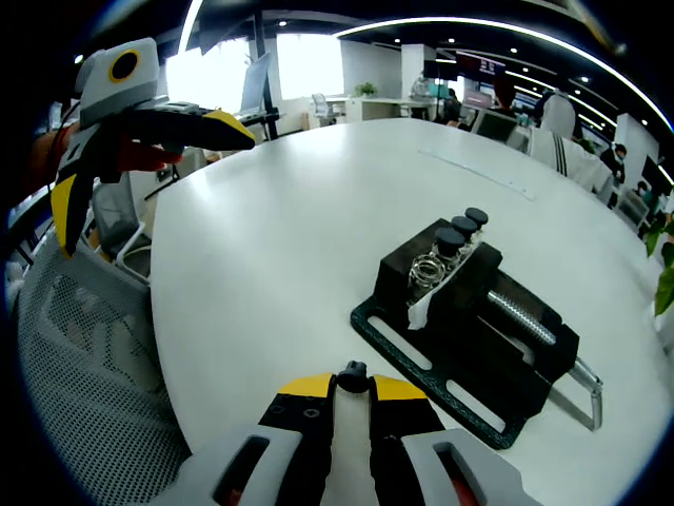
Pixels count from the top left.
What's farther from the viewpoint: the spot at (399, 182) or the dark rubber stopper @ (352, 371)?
spot at (399, 182)
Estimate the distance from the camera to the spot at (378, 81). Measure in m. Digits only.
4.161
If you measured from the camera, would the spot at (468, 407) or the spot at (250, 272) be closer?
spot at (468, 407)
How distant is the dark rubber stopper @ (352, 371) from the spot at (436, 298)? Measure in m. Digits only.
0.062
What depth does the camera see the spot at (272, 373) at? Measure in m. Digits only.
0.134
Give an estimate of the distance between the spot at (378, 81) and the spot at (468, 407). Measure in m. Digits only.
6.332
